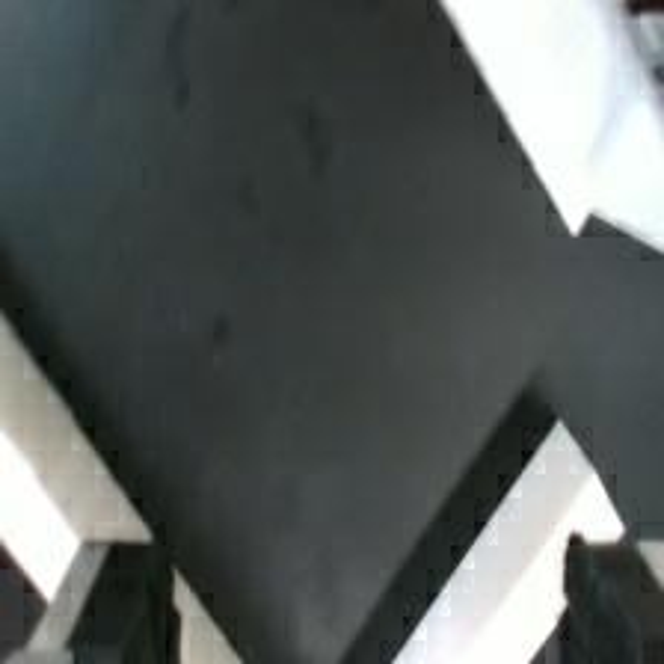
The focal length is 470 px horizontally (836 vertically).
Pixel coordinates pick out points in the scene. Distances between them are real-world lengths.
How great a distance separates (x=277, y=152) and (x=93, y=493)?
10.9 cm

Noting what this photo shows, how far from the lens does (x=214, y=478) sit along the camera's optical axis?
0.210 meters

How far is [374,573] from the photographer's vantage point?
22.1cm

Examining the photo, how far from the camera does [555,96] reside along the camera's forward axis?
188 millimetres

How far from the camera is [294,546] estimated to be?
21.7 centimetres

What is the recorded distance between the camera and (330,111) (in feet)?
0.610

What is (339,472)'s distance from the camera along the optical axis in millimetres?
212

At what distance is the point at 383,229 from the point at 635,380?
12.1 cm

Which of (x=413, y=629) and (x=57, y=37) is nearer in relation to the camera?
(x=57, y=37)

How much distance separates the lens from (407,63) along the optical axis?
0.604ft

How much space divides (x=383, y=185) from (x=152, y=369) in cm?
10.7

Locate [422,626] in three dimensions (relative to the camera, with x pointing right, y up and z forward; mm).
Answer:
(41, -81, 224)

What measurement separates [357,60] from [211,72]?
0.056 meters

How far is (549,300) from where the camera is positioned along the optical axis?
0.663 feet

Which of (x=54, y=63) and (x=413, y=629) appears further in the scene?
(x=413, y=629)

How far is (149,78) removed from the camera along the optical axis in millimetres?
181

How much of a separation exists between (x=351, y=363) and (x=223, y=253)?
0.060 m

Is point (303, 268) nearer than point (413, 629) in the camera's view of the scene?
Yes

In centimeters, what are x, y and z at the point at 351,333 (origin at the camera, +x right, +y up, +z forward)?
(0.6, -0.2, 20.1)

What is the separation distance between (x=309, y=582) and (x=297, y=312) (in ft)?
0.244

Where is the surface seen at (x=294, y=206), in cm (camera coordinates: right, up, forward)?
(-1.7, 2.8, 19.2)
